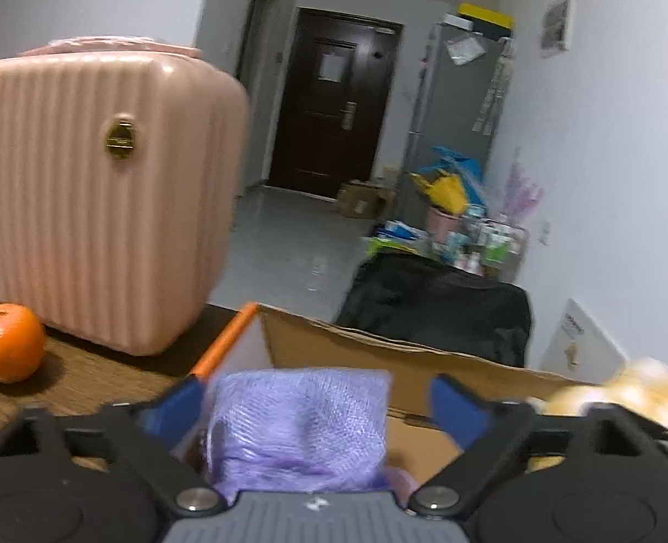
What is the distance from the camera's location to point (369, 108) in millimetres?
4300

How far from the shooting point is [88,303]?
0.913 feet

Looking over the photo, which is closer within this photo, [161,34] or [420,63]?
[161,34]

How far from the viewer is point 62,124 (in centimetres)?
22.9

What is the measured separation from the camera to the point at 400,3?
12.313 feet

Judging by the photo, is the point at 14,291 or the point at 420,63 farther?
the point at 420,63

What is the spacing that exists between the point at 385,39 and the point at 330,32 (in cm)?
61.0

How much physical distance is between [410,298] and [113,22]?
103.29 inches

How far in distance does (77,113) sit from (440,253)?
2.278m

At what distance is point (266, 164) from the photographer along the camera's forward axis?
4.600 metres

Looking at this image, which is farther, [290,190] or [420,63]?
[290,190]

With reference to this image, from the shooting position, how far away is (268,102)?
4.086 meters

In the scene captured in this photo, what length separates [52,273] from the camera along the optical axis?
272mm

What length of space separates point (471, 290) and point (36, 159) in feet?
3.297

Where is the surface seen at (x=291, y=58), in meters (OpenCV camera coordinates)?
(-0.457, -2.397, 4.167)

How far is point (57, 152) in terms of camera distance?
237 millimetres

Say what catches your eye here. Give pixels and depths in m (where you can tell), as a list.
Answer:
- purple knit pouch [300,430]
- orange [7,343]: 0.222 m
- cardboard box [376,351]: 0.303 m
- pink suitcase [86,198]: 0.248 m
- desk [91,378]: 0.274 m

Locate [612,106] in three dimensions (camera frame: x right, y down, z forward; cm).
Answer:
(100.2, -59.5, 113.2)
